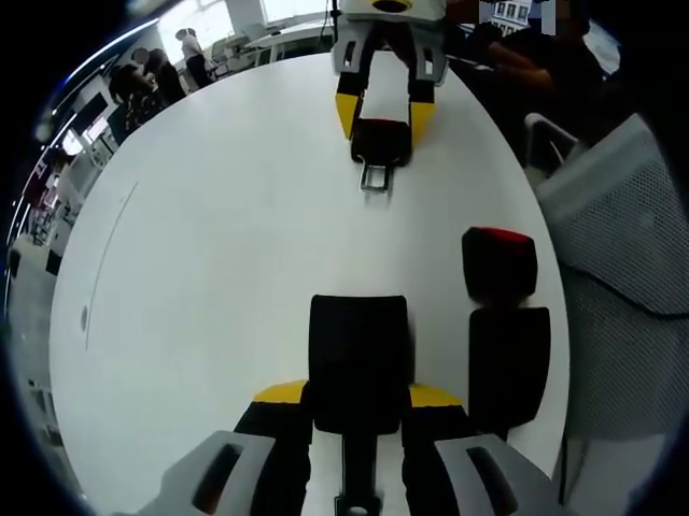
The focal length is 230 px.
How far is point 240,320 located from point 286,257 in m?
0.055

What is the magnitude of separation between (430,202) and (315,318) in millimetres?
123

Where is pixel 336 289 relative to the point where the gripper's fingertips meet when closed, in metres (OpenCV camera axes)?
(-0.015, -0.048, 0.029)

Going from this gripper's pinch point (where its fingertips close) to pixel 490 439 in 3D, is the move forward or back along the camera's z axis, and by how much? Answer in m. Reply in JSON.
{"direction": "back", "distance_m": 0.068}

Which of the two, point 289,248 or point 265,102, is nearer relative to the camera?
point 289,248

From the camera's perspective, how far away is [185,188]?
7.65 inches

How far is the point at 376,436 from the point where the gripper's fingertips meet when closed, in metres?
0.034

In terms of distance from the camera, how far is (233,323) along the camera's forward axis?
0.140m

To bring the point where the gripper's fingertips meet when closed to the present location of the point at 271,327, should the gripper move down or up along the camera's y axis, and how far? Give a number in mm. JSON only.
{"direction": "up", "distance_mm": 24}

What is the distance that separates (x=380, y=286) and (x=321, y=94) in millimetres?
287

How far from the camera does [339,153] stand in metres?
0.190

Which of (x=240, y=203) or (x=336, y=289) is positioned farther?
(x=240, y=203)

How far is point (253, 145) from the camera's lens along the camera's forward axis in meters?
0.207

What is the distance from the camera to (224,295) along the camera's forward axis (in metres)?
0.147

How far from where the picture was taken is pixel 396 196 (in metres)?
0.168

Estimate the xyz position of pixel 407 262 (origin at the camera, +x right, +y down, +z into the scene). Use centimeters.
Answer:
(3.6, -0.7, 14.8)

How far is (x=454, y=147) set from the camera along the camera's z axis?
189mm

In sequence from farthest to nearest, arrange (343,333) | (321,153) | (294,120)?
(294,120), (321,153), (343,333)

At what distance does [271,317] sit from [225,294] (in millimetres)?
43

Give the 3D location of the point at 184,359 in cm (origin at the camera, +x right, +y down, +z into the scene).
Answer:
(-13.0, 6.6, 13.1)

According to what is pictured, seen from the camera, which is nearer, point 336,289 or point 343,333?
point 343,333

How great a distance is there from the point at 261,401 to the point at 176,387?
0.388 feet

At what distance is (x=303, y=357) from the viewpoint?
13.1 centimetres

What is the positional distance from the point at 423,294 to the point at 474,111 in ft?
0.909

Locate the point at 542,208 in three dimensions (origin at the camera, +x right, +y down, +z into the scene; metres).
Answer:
(0.194, -0.068, 0.169)

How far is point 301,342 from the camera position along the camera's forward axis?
0.439ft

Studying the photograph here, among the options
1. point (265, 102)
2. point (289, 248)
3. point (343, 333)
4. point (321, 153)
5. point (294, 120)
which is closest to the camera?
point (343, 333)
